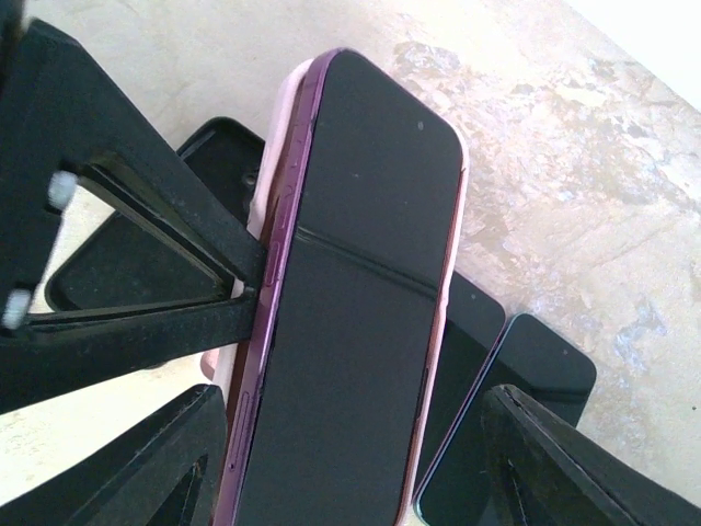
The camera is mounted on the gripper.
- How much should the claw move across and up or down to aim at the purple phone case at (x=310, y=98) (centimetres)? Roughly is fine.
- 1cm left and 6cm up in the end effector's frame.
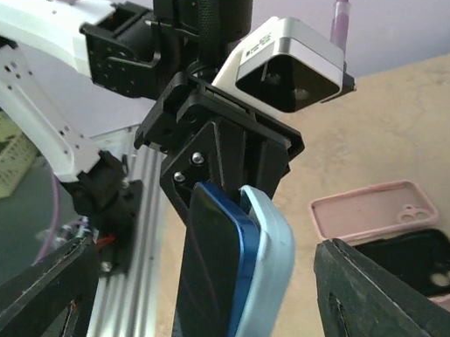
- How much should the claw move across and up or down to aim at the dark phone at (x=424, y=258) (centimetres)? Roughly is fine.
- 26cm right and 23cm down in the end effector's frame.
